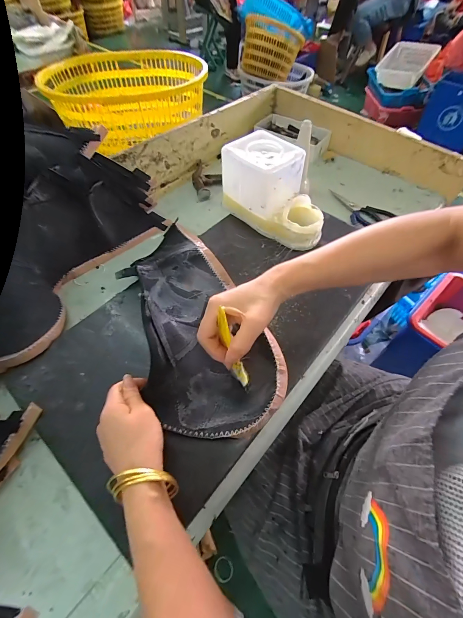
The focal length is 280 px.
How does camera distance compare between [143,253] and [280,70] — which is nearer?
[143,253]

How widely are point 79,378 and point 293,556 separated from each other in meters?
0.361

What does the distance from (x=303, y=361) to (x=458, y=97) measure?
8.639 ft

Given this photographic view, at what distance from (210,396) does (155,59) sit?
1.513 m

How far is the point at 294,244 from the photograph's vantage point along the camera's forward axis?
0.494 metres

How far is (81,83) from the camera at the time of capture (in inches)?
47.43

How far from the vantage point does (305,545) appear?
0.351 m

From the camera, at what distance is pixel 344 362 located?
49.4cm

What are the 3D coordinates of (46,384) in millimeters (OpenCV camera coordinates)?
(-244, 100, 362)

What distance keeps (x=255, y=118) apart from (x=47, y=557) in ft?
3.221

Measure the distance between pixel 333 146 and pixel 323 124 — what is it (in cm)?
6.4

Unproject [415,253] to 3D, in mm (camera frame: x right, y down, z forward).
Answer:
(189, -57, 282)

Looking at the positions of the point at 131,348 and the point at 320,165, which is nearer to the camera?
the point at 131,348

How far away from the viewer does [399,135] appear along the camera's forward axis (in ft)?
2.052

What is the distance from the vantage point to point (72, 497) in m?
0.318

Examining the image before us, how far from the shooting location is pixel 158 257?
0.510 metres

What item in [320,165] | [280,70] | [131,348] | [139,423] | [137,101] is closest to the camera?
[139,423]

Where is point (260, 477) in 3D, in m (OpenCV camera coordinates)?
(0.042, 0.242, 0.397)

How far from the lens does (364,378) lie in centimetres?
47.3

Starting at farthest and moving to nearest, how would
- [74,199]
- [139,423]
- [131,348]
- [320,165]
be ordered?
[320,165] → [74,199] → [131,348] → [139,423]

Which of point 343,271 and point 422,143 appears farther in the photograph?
point 422,143

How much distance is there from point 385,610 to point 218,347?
22.0cm

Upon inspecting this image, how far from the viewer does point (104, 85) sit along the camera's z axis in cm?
125.9
